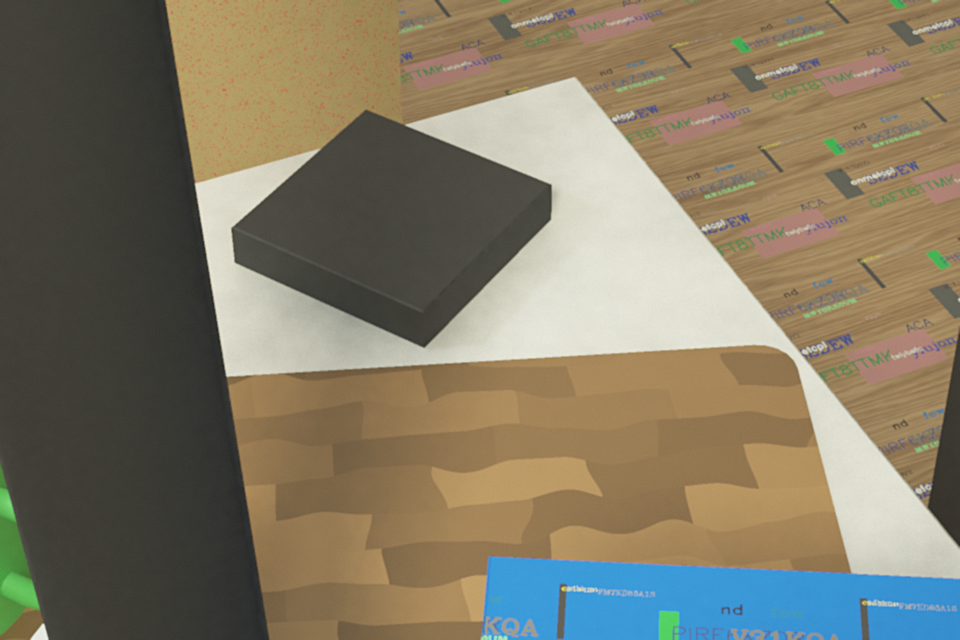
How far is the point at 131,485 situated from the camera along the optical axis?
57.0 centimetres

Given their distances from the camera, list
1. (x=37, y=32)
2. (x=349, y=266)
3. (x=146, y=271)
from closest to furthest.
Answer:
1. (x=37, y=32)
2. (x=146, y=271)
3. (x=349, y=266)

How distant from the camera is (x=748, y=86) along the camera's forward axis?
102.77 inches

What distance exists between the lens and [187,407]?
1.853ft

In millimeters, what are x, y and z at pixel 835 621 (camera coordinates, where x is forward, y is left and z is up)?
(586, -89, -76)

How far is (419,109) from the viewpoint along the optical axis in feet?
8.476

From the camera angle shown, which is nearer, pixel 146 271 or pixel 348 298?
pixel 146 271

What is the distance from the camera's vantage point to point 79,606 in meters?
0.604

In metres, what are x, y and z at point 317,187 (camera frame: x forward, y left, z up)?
(1.029, 0.072, 0.058)

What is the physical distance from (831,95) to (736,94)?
105 mm

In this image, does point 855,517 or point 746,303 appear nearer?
point 855,517

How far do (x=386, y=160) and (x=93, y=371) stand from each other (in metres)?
0.510

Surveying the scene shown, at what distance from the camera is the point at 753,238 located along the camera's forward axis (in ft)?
7.928

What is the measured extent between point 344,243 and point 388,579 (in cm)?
17.5

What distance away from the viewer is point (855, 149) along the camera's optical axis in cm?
252.5

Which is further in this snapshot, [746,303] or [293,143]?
[293,143]

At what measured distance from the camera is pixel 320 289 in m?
0.999

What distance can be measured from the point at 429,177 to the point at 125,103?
1.768ft

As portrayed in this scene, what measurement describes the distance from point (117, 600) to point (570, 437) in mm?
368

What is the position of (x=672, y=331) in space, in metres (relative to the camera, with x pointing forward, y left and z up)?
(0.990, -0.082, -0.005)

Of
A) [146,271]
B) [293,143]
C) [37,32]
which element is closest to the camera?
[37,32]

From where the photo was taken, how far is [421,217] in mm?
1013

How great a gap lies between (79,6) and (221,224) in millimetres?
571
